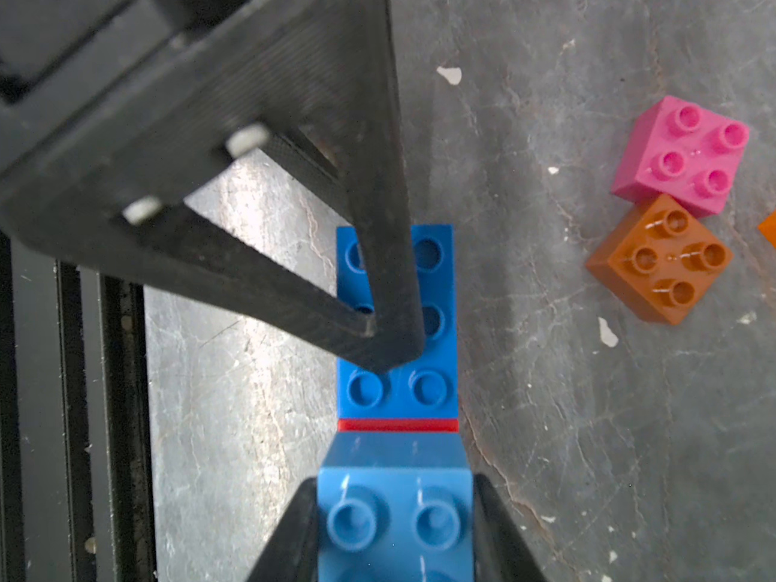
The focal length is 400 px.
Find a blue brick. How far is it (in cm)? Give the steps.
Pixel: (393, 482)
Endpoints: (320, 529), (471, 529)
Size in the image = 471 - 320 = 151 px
Actual size ≈ 2.9 cm
Distance from the camera = focal length · actual size / size in the image = 400 · 2.9 / 151 = 7.7 cm
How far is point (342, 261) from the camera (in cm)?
10.8
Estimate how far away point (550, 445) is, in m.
0.158
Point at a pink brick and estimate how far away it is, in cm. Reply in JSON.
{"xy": [685, 147], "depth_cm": 14.3}
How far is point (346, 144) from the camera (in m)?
0.061
